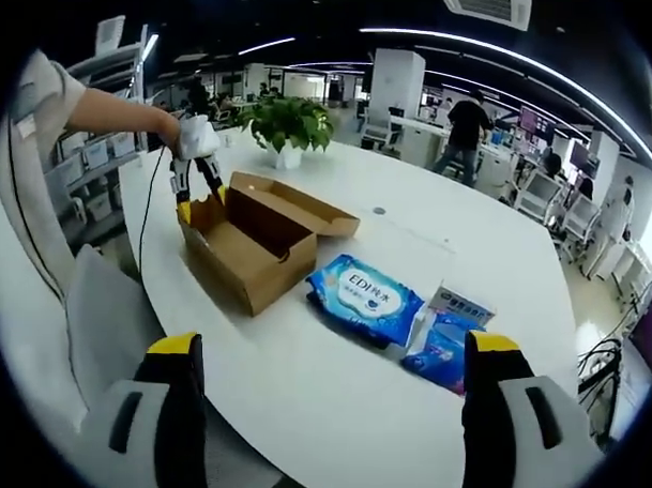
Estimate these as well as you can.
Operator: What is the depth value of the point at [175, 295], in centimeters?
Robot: 35.2 cm
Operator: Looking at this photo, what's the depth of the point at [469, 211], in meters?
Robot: 0.696 m
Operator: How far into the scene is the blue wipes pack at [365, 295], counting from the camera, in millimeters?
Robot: 346 mm
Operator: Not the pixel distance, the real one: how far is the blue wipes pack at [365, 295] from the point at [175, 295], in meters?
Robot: 0.350 m
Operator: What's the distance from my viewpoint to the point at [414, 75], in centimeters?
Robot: 402.9 cm
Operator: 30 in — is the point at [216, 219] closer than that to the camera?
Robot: Yep
